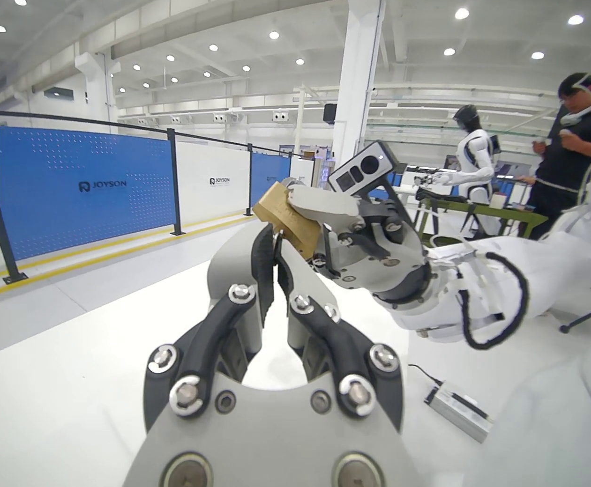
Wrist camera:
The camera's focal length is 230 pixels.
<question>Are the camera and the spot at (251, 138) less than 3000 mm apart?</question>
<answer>No</answer>
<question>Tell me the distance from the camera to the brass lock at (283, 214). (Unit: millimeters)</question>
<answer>131 mm</answer>
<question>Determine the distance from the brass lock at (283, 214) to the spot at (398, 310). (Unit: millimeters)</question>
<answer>179 mm</answer>
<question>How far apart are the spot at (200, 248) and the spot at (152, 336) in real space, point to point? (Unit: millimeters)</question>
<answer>1994 mm</answer>
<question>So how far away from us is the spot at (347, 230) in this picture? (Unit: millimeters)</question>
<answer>154 mm</answer>
